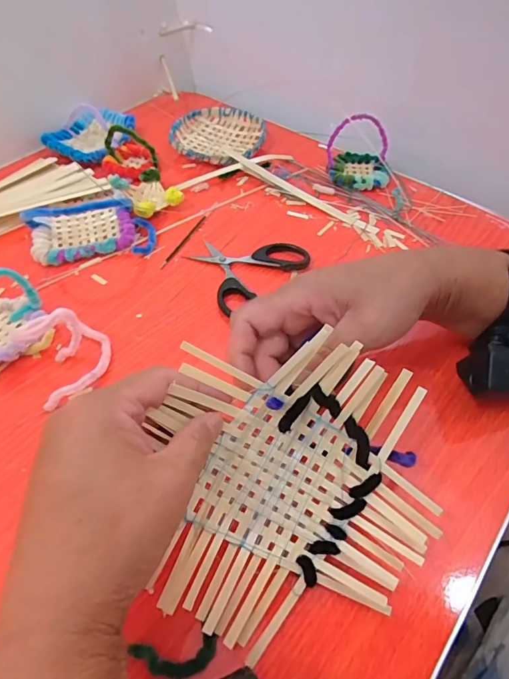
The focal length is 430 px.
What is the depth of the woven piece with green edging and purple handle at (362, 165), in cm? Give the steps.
Opposite edges: (358, 113), (358, 192)
Physical size: about 8.4 cm
Size in the image = 192 - 113 = 79 px
Depth = focal length * physical size / size in the image = 430 * 8.4 / 79 = 45.7 cm
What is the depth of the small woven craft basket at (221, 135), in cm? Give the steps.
Opposite edges: (169, 134), (266, 134)
Physical size: about 11.5 cm
Size in the image = 266 - 169 = 97 px
Depth = focal length * physical size / size in the image = 430 * 11.5 / 97 = 51.0 cm
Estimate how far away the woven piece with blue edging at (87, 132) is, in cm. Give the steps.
Opposite edges: (40, 140), (135, 118)
Physical size: about 11.4 cm
Size in the image = sqrt((135 - 40)^2 + (140 - 118)^2) = 98 px
Depth = focal length * physical size / size in the image = 430 * 11.4 / 98 = 50.0 cm
